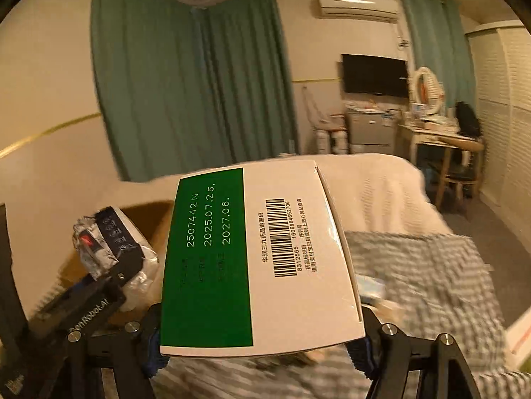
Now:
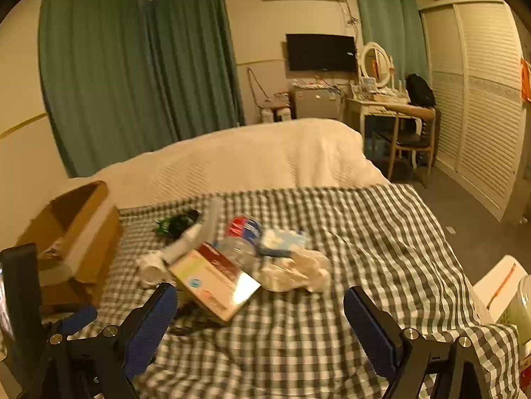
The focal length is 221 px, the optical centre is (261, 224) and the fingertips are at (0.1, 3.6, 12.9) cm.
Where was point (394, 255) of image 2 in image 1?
[452, 307]
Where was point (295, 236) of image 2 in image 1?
[373, 283]
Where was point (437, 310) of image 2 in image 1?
[480, 359]
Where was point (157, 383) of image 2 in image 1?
out of view
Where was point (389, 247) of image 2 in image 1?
[449, 299]
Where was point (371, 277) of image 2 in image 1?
[433, 327]
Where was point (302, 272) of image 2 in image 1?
[383, 320]
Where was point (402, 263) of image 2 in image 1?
[458, 314]
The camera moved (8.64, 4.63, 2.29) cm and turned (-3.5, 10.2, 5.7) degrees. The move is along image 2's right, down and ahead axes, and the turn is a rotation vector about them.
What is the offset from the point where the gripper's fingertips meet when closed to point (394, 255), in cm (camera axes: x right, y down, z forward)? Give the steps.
Same point in image 1: (452, 307)
Lens distortion: too large to triangulate
Estimated depth ≈ 29.1 cm
Right of the camera ≈ 20.3 cm
Down from the camera ≈ 4.8 cm
Offset = (right, down, depth) - fingertips = (20.3, 4.8, 29.1) - (0.1, 3.6, 12.9) = (20.2, 1.2, 16.2) cm
If I closed now, would that point be between the fingertips? no
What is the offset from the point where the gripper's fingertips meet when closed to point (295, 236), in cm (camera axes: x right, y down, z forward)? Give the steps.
Same point in image 1: (373, 283)
Lens distortion: too large to triangulate
Estimated depth ≈ 36.0 cm
Right of the camera = (x - centre x) · depth / focal length = (295 - 261) · 36.0 / 221 = 5.5 cm
Down from the camera = (y - centre y) · depth / focal length = (236 - 224) · 36.0 / 221 = 2.0 cm
Offset = (right, down, depth) - fingertips = (5.5, 2.0, 36.0) - (0.1, 3.6, 12.9) = (5.4, -1.6, 23.1) cm
If I closed now, would that point be between the fingertips? no
